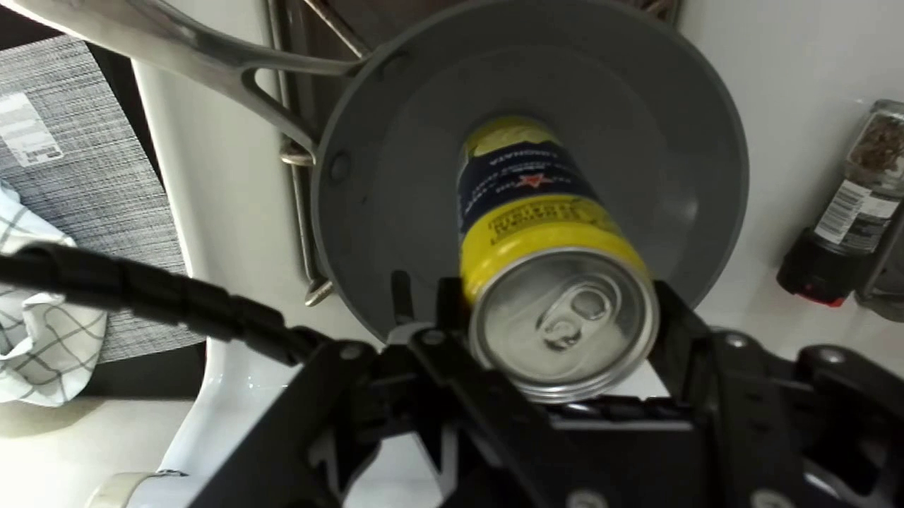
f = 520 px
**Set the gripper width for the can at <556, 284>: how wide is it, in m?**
0.052

